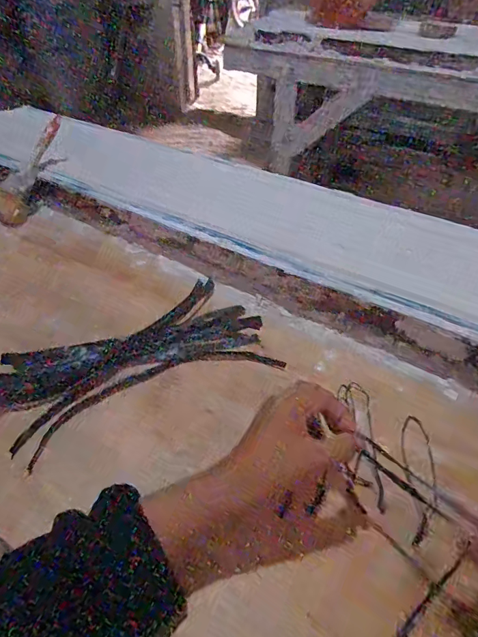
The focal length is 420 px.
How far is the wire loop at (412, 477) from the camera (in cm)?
38.2
